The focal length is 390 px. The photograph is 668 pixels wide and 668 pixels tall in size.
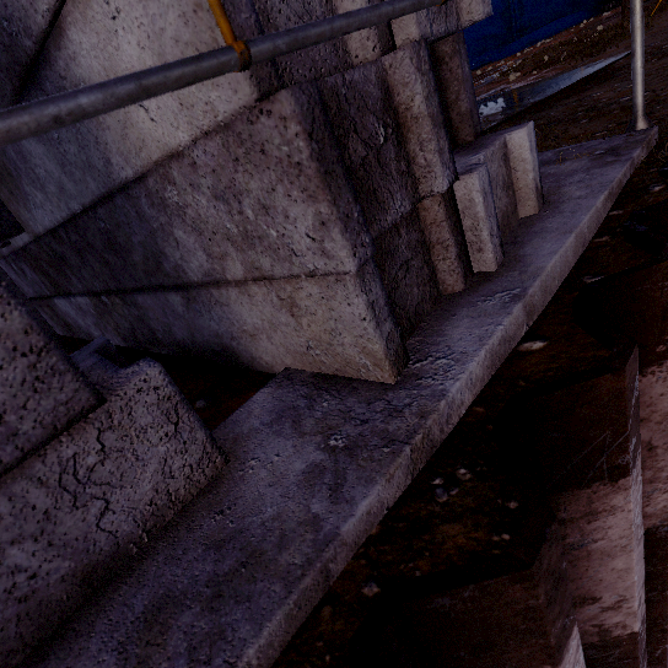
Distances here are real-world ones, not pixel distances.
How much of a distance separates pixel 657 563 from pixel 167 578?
214cm

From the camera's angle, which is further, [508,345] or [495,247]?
[495,247]

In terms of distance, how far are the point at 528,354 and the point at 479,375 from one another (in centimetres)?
19

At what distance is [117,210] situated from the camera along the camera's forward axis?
4.61 ft

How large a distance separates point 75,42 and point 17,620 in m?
1.32

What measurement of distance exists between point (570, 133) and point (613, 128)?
15.6 inches

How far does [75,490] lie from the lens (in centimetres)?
80

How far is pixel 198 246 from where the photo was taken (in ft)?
3.99

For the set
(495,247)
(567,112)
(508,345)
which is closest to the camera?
(508,345)

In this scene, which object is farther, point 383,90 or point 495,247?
point 495,247

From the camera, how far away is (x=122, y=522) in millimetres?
867

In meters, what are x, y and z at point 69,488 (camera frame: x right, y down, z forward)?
(-0.54, 0.32, 0.79)

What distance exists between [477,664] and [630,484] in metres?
0.63

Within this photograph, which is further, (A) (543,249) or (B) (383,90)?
(A) (543,249)

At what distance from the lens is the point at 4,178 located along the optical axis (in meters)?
1.91

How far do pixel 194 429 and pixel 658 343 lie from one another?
140 centimetres

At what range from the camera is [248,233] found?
3.37 feet

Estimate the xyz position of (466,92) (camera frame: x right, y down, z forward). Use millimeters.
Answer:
(517, -948, 1563)

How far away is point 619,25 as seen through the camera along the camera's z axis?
7.00 meters

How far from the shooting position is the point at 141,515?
0.89 metres

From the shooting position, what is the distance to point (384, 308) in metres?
1.01

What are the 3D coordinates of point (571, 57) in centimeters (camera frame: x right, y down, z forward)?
(365, -426, 615)

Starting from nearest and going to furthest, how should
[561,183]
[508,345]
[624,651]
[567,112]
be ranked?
[508,345] < [624,651] < [561,183] < [567,112]
